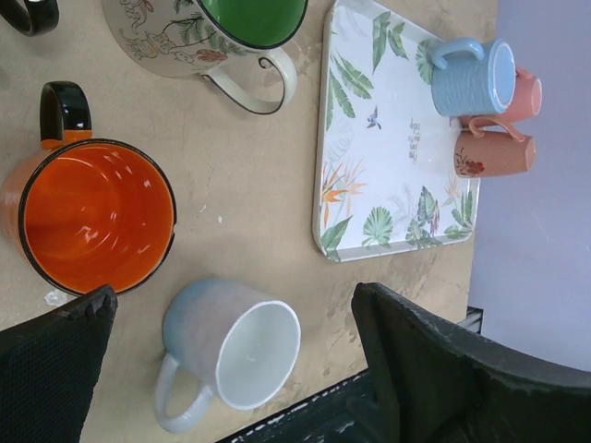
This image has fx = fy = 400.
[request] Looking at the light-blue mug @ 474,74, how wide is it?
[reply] 11.5 centimetres
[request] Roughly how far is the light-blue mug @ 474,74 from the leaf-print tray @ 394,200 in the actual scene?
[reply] 20.2 centimetres
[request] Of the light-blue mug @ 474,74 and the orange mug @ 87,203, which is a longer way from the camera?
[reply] the light-blue mug
